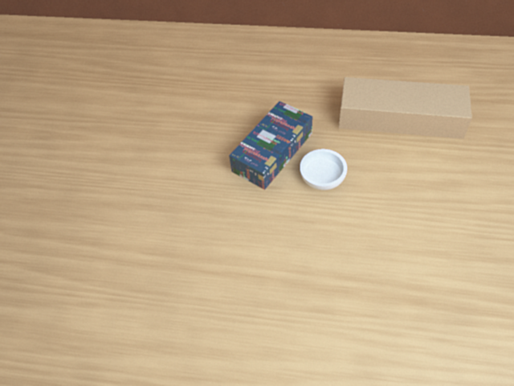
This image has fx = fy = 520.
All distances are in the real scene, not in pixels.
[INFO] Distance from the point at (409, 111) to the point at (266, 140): 178 millimeters
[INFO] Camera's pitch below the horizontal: 55 deg
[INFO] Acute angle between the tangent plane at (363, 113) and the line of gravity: 1 deg
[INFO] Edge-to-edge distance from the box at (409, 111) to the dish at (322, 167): 50 millimeters
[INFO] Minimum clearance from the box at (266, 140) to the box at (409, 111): 36 millimeters
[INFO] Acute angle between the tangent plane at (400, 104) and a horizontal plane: 0 deg
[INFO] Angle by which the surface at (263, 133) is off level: 0 deg
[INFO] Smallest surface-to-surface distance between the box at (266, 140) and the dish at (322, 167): 18 millimeters
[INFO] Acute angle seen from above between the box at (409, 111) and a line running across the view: 10 deg
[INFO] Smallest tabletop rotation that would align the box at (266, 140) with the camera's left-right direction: 55 deg
